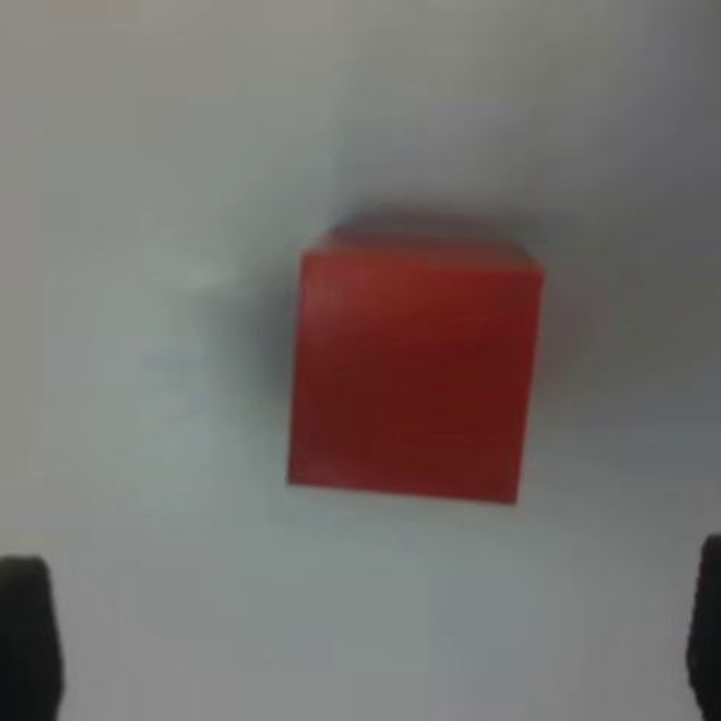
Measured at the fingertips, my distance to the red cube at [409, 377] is 45 millimeters.
